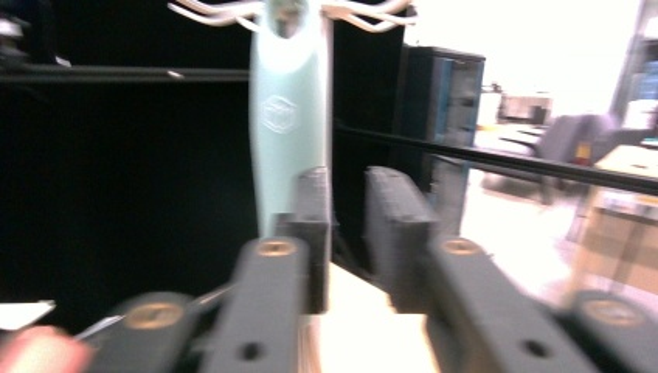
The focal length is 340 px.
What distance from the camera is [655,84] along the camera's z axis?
3103mm

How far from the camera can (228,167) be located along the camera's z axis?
128.4 cm

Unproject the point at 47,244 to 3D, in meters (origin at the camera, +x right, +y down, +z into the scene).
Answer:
(-0.842, 0.175, 1.003)

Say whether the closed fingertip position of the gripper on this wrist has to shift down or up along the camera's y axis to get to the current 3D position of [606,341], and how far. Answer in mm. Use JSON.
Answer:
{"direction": "down", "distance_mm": 17}

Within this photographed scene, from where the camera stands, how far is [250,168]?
4.412 feet

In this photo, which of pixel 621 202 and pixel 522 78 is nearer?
pixel 621 202

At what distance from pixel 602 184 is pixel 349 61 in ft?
3.176

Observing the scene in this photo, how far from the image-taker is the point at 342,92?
146.6cm

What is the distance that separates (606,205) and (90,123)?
172.6 cm

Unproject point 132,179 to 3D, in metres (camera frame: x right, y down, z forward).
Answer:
(-0.636, -0.022, 1.093)

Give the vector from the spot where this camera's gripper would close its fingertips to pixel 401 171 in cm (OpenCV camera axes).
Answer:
(32.3, -7.3, 142.3)

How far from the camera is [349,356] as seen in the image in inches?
18.99

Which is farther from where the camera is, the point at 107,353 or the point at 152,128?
the point at 152,128

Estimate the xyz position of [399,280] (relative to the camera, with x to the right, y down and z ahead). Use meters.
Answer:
(0.017, 0.022, 0.080)

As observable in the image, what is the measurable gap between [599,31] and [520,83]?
2.595 feet

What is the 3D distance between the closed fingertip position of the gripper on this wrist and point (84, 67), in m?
1.046

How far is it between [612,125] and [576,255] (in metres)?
2.120

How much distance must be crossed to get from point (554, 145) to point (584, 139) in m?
0.335

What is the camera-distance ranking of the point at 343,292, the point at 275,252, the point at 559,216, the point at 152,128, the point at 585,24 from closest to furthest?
the point at 275,252
the point at 343,292
the point at 152,128
the point at 559,216
the point at 585,24

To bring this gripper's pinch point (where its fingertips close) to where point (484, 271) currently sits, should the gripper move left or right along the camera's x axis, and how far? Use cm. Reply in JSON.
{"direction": "right", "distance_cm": 2.2}

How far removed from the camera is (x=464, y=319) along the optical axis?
58 millimetres

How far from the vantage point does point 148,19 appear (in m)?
1.002

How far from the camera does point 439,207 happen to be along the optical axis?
1.952 meters

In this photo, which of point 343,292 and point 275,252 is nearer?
point 275,252

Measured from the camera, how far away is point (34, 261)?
99.5 cm

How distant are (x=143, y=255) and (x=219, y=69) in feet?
2.313

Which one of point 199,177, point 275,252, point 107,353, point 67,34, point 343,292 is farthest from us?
point 199,177
